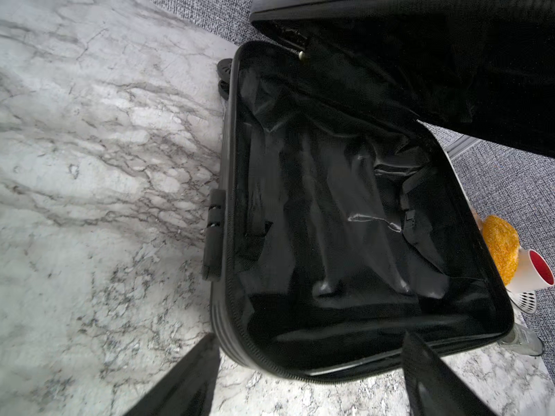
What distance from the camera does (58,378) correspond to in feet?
0.65

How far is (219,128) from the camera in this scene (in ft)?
1.19

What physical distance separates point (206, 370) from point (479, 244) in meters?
0.44

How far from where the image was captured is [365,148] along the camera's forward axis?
1.456 feet

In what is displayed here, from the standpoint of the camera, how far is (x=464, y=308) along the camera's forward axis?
12.90 inches

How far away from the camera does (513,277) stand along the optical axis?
484mm

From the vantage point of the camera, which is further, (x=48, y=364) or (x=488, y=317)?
(x=488, y=317)

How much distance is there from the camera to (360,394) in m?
0.27

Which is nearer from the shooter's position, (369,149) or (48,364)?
(48,364)

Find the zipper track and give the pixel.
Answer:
(255,356)

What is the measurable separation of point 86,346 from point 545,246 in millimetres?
924

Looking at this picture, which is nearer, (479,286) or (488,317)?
(488,317)

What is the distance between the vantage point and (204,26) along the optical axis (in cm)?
47.5

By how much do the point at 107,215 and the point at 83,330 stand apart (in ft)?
0.32

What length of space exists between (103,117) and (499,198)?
0.95 metres

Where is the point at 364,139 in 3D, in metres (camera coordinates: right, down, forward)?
(0.173, -0.126, 0.443)

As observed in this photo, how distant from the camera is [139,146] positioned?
0.994ft

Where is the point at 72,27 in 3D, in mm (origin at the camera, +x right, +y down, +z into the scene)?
(-259, -217, 338)
